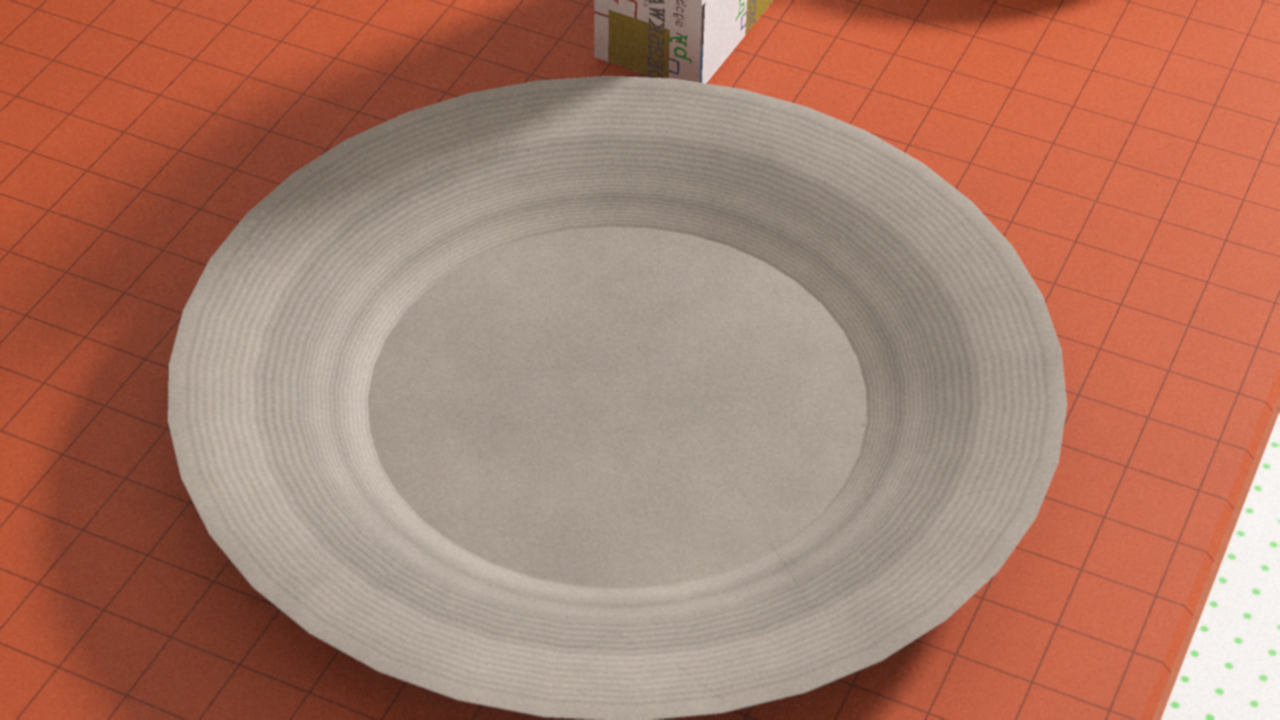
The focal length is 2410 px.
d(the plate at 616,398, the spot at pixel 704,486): 30 mm
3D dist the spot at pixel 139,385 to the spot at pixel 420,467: 67 mm
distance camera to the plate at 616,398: 506 mm
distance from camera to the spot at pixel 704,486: 489 mm
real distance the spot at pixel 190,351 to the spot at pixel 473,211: 76 mm
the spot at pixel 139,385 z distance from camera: 513 mm
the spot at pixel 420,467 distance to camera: 492 mm
